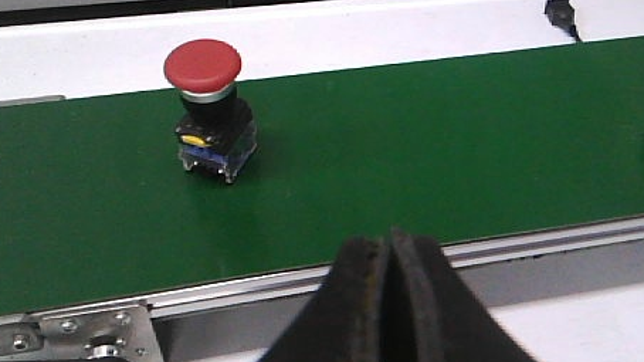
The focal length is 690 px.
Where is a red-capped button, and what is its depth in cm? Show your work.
Position in the image: (203, 66)
Endpoints: (165, 66), (240, 66)
Apparent size = 240 − 165 = 75 px
Physical size ≈ 3.6 cm
Depth = focal length × physical size / apparent size = 690 × 3.6 / 75 = 33.1 cm
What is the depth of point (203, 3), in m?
0.62
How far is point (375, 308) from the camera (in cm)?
9.2
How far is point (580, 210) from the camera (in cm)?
38.4
